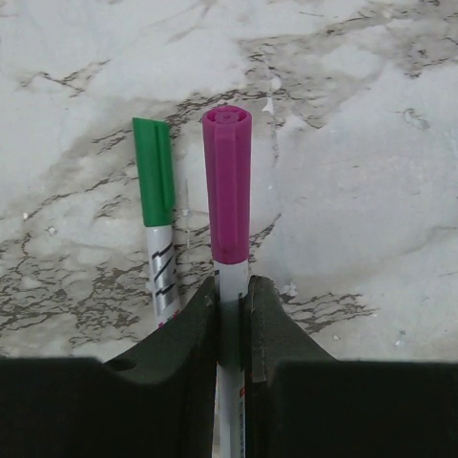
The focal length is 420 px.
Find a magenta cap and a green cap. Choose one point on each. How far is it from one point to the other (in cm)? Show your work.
Magenta cap: at (226, 121), depth ≈ 10.4 cm
Green cap: at (153, 142), depth ≈ 15.3 cm
Difference in the image plane ≈ 3.1 cm
Depth difference = 15.3 - 10.4 = 4.9 cm
Distance = sqrt(difference in the image plane^2 + depth difference^2) = sqrt(3.1^2 + 4.9^2) = 5.8 cm
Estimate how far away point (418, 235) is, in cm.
17.6
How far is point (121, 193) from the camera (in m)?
0.16
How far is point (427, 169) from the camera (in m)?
0.17
